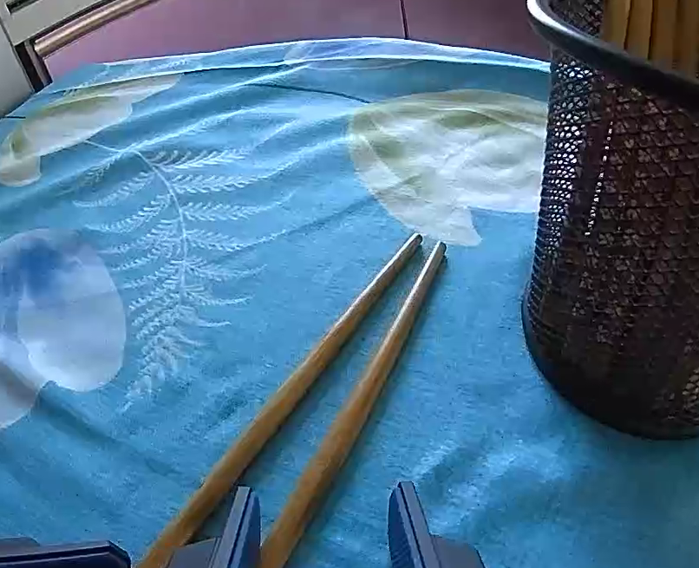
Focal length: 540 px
From the viewpoint of this photo, pixel (286,528) is 121mm away.
Of the two, pixel (689,59) and pixel (258,185), the farther is pixel (258,185).
From the viewpoint of this photo, pixel (149,235) is 227mm away.
As for pixel (107,22) and pixel (667,39), the farther away is pixel (107,22).
Looking through the camera, pixel (581,435) is about 132mm away.
Pixel (149,235) lies at a distance from pixel (258,185) of about 54mm.
